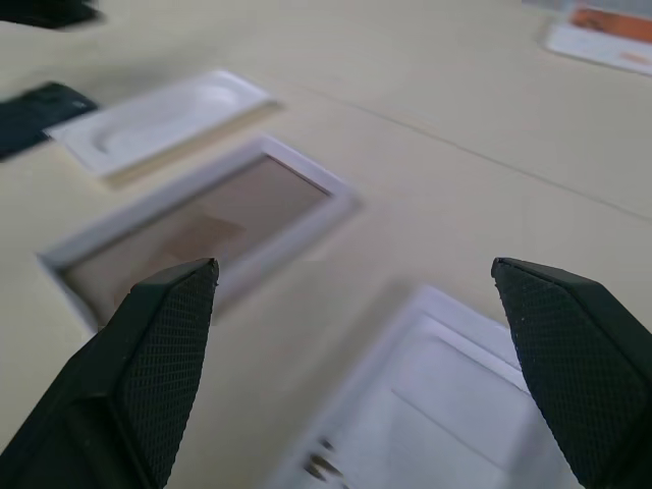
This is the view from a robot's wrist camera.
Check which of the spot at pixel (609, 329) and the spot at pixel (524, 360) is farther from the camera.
the spot at pixel (524, 360)
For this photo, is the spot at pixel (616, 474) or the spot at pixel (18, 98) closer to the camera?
the spot at pixel (616, 474)
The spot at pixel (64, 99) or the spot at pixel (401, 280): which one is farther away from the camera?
the spot at pixel (64, 99)
